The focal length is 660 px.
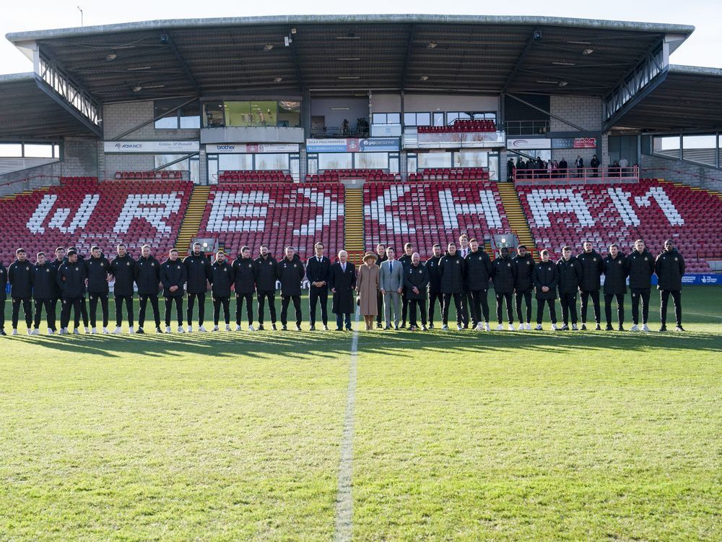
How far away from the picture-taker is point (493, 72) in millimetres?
34000

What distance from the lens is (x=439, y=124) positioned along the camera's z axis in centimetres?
3731

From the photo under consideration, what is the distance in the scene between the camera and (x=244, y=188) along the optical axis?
35719 millimetres

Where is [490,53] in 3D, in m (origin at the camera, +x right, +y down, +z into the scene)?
(6.17, -10.33, 31.61)

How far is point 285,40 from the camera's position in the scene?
2900 cm

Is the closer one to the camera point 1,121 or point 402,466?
point 402,466

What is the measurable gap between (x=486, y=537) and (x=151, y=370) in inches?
252

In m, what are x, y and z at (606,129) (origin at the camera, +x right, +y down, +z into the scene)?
(13.55, -7.80, 36.72)

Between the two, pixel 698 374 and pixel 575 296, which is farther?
pixel 575 296

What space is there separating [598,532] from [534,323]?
37.6 feet

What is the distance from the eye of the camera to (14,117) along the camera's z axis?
31.9m

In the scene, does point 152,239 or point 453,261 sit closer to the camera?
point 453,261

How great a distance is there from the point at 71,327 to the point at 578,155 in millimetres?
30160

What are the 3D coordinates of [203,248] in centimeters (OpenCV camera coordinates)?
(-715, -104, 3023)

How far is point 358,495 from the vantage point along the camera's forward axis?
437 centimetres

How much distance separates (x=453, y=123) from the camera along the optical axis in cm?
3688

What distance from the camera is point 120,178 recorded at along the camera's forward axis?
36.7 meters

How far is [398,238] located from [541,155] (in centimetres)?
1131

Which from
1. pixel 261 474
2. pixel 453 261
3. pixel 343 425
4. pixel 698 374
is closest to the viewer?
pixel 261 474

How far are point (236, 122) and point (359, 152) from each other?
23.2ft

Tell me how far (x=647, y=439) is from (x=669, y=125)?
116 feet

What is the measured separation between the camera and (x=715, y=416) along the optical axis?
617 centimetres

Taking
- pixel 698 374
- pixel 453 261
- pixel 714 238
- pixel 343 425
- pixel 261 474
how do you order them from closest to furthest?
pixel 261 474, pixel 343 425, pixel 698 374, pixel 453 261, pixel 714 238
